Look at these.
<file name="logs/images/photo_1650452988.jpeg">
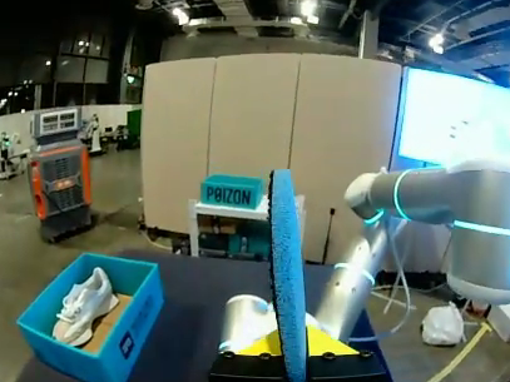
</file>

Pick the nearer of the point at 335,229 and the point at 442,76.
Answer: The point at 442,76.
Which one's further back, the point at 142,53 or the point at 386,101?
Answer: The point at 142,53.
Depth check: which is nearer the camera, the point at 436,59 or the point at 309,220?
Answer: The point at 309,220.
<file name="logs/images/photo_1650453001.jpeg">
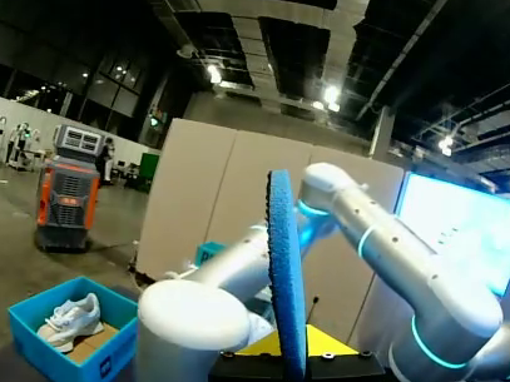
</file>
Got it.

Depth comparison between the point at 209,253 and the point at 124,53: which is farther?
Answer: The point at 124,53.
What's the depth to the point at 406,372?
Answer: 0.27m.
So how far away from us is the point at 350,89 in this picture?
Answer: 5.96m.
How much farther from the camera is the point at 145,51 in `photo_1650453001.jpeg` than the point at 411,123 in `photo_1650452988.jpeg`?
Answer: 4.58m.
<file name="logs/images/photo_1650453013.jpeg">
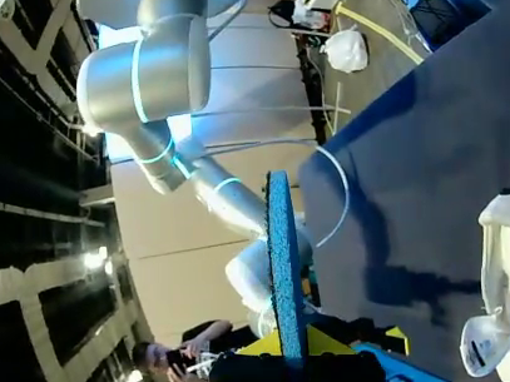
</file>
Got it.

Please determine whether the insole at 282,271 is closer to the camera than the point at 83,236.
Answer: Yes.
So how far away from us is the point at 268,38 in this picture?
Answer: 2.48m.
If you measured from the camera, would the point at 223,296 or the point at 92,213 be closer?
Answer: The point at 223,296.
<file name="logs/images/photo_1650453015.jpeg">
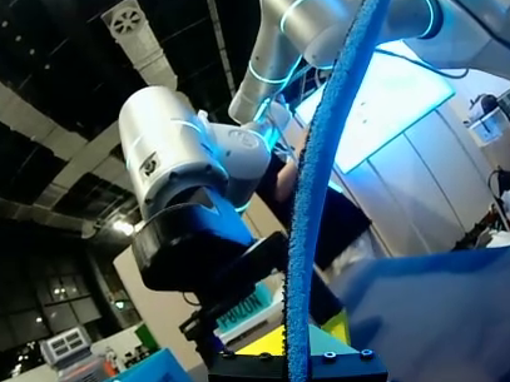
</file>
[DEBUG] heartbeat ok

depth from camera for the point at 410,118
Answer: 1.56m.
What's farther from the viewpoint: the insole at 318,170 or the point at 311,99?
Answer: The point at 311,99.
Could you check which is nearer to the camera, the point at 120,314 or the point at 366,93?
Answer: The point at 366,93.
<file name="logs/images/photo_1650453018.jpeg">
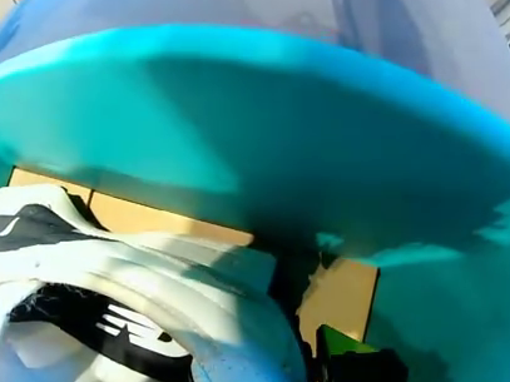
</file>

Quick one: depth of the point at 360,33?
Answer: 0.23m.
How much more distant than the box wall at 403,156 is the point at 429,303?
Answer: 0.04m.
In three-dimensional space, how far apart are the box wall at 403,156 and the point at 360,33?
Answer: 0.26m.
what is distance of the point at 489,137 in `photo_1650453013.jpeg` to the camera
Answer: 0.27m.
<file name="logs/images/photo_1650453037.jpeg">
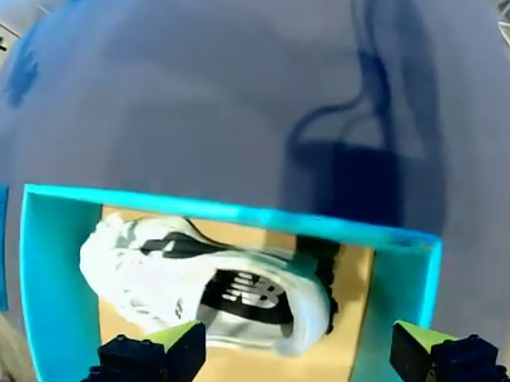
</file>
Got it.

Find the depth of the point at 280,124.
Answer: 0.30m.
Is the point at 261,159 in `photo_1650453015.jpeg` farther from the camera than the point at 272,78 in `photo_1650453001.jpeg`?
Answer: No.
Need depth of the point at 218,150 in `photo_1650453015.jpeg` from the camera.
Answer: 0.33m.
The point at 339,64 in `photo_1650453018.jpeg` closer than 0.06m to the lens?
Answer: Yes.
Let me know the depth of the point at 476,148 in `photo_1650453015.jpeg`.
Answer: 2.01m.
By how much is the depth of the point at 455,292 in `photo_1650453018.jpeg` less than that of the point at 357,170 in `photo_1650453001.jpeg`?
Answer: 2.02m.
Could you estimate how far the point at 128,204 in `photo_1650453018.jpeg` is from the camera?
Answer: 0.17m.
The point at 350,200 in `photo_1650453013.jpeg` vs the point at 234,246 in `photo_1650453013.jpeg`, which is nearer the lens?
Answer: The point at 350,200 in `photo_1650453013.jpeg`.
